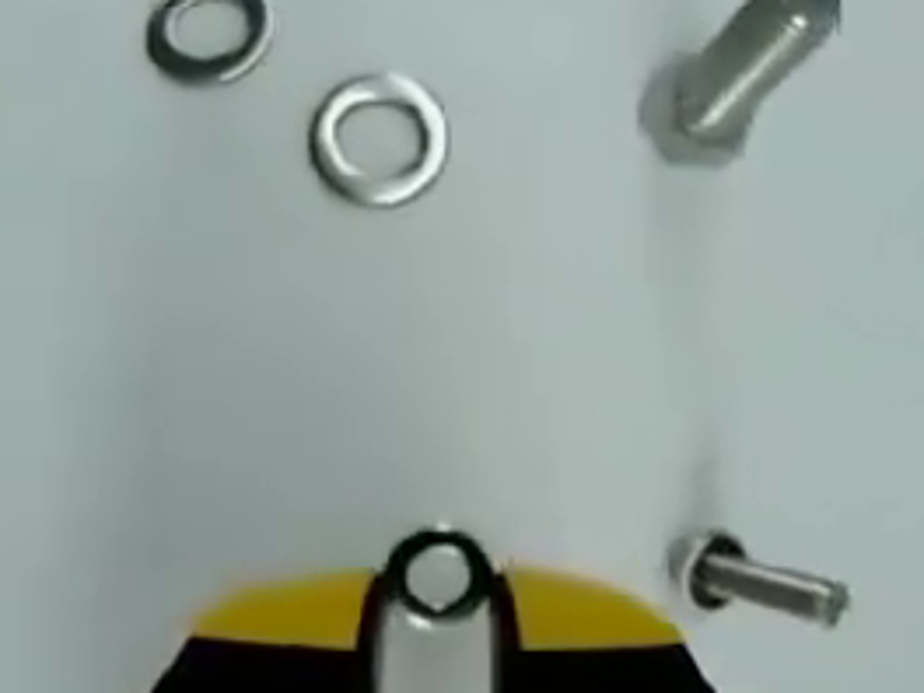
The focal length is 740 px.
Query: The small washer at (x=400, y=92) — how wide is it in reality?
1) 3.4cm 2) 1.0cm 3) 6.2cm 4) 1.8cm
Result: 1) 3.4cm
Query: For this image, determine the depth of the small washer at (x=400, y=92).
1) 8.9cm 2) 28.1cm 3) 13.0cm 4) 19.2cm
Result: 4) 19.2cm
